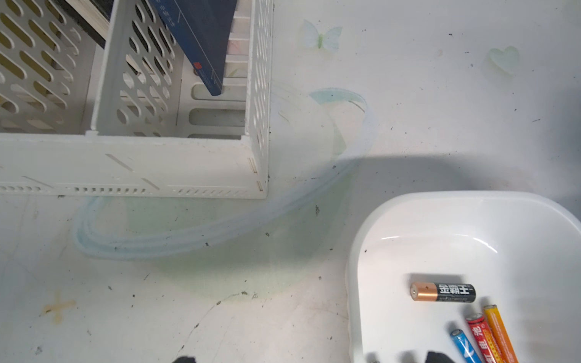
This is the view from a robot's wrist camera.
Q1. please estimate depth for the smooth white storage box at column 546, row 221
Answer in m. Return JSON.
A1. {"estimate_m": 0.160}

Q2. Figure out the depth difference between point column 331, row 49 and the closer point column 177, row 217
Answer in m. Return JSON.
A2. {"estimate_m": 0.050}

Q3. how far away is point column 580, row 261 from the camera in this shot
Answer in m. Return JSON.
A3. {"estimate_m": 0.149}

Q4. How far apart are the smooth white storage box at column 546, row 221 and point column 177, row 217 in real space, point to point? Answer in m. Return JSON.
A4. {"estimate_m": 0.277}

